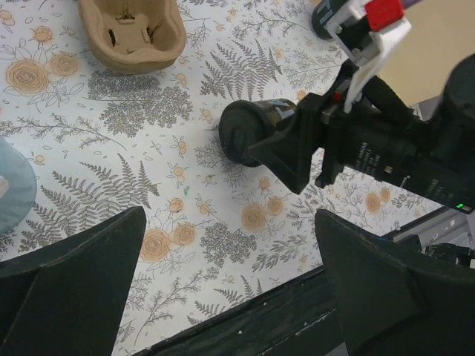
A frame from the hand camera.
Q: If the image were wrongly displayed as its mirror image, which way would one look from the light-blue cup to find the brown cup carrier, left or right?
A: Left.
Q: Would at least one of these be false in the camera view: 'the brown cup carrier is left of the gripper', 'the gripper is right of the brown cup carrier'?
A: No.
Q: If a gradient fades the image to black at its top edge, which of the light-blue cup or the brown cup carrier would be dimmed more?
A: The brown cup carrier.
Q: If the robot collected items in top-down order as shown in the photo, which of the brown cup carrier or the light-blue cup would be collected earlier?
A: The brown cup carrier.
